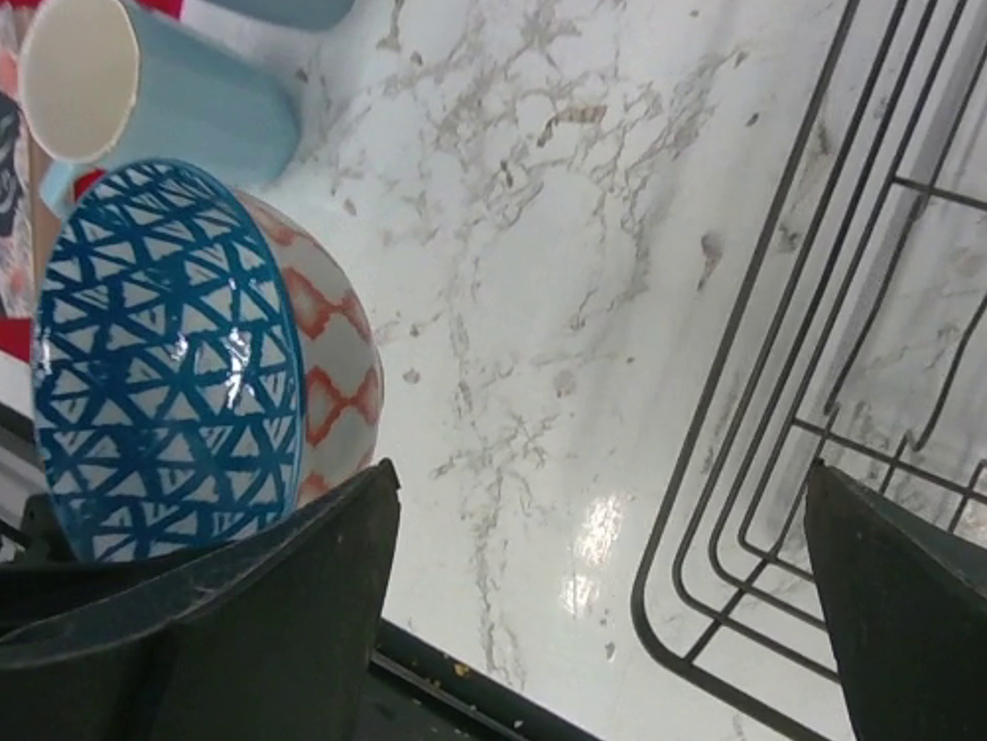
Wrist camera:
<question>How far left/right must the TCP travel to sit in line with the blue patterned bowl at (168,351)?</question>
<answer>left 133 millimetres</answer>
<question>From the fingertips, how far forward (along the gripper axis) is the blue patterned bowl?</question>
<answer>79 millimetres</answer>
<question>How far would the fingers have to move in a straight line to touch the light blue cup at (142,79)?</question>
<answer>323 millimetres</answer>
